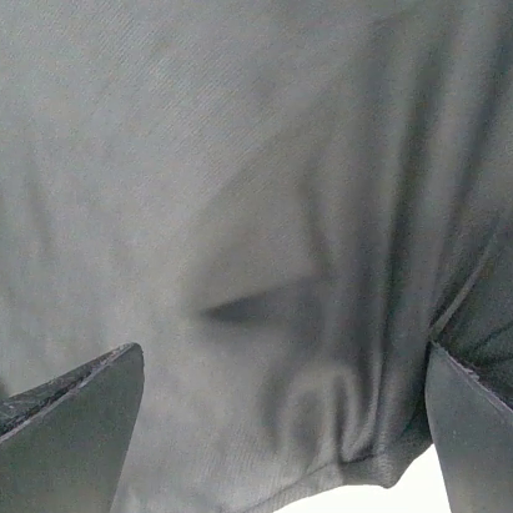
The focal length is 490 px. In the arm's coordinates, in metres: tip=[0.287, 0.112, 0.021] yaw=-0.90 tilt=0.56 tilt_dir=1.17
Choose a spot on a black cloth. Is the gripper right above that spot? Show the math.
Black cloth: pixel (283, 194)
Going straight down, the gripper lands at: (295, 337)
Gap right in the image ≈ -0.004 m
Gap up in the image ≈ 0.047 m
Image right, in the arm's axes = (cos(yaw), sin(yaw)) = (cos(-0.90), sin(-0.90)) = (0.622, -0.783)
Image up, in the arm's axes = (-sin(yaw), cos(yaw)) = (0.783, 0.622)
Move = gap right × image right + gap up × image up = -0.004 × (0.622, -0.783) + 0.047 × (0.783, 0.622) = (0.034, 0.032) m
Goal = tip + move = (0.287, 0.112) + (0.034, 0.032) = (0.321, 0.144) m
Distance to move = √(0.034² + 0.032²) = 0.047 m
Lined up (within 0.02 m)? 0.047 ≥ 0.02, so no
